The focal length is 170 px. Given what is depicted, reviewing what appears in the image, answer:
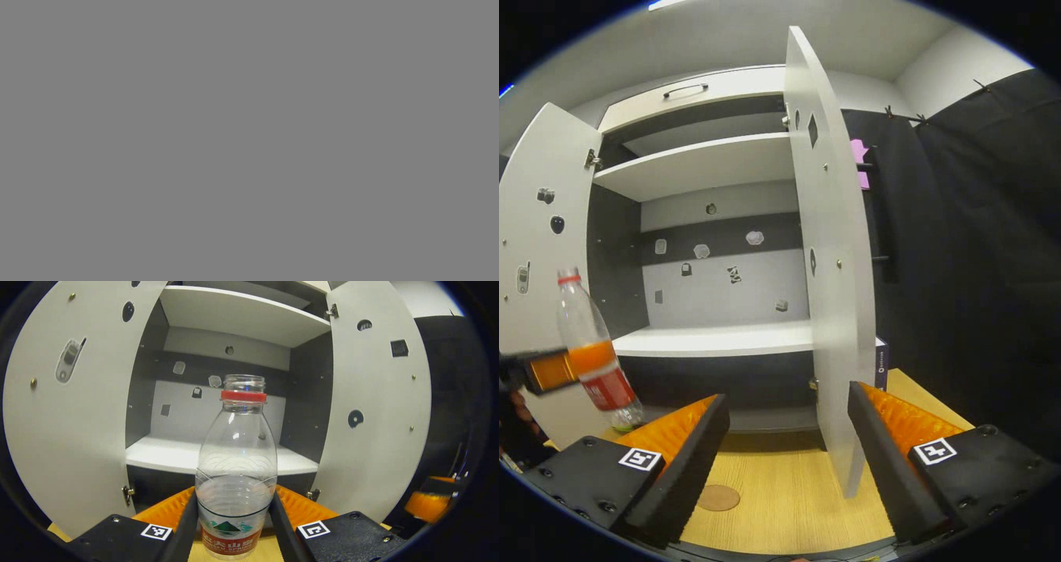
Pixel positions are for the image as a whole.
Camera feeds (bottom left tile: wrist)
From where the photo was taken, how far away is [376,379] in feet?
0.869

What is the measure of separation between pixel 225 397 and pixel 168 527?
0.098 metres

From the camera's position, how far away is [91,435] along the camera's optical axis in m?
0.150

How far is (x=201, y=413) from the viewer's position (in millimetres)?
590

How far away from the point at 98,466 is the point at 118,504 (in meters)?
0.125

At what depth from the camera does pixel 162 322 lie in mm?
389

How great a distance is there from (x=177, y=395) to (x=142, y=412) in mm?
160

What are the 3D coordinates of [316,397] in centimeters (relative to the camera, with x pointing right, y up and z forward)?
(20.5, 7.9, 48.2)

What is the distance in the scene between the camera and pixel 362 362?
0.295 m

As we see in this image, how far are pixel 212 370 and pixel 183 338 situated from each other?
7.08 inches

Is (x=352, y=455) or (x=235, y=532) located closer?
(x=235, y=532)

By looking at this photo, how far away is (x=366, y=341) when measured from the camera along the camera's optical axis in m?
0.273

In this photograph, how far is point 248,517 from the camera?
0.326 ft

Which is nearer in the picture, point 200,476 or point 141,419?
point 200,476

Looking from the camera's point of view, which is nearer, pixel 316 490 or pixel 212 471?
pixel 212 471

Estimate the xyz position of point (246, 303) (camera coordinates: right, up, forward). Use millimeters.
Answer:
(1, 339, 335)

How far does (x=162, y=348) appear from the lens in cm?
49.3

